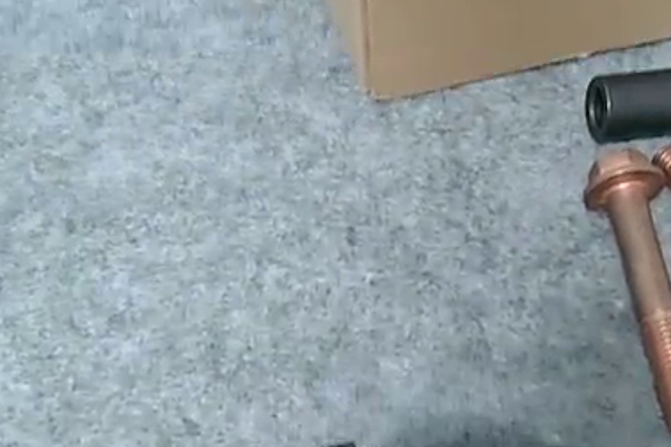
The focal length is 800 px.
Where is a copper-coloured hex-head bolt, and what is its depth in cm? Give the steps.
Location: (627, 181)
Edge pixels: (617, 152), (669, 431)
Apparent size = √((669 − 617)² + (431 − 152)²) = 284 px
Actual size ≈ 7.3 cm
Distance from the camera = focal length × actual size ÷ apparent size = 800 × 7.3 ÷ 284 = 20.6 cm
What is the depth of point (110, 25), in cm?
25.0
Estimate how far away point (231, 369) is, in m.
0.194
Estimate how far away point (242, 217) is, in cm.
21.6
